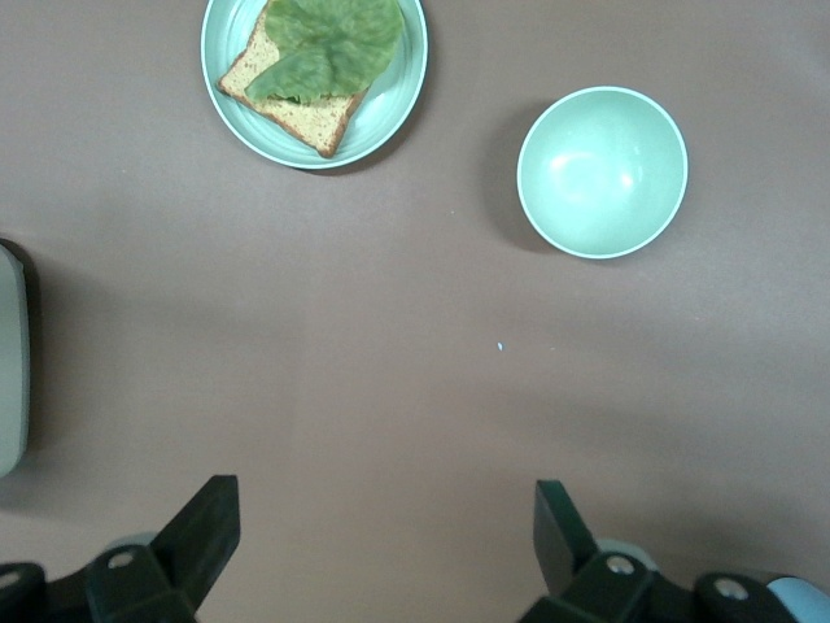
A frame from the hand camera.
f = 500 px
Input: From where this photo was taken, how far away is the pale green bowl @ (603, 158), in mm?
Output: 440 mm
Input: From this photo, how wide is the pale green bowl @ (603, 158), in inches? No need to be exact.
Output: 5 in
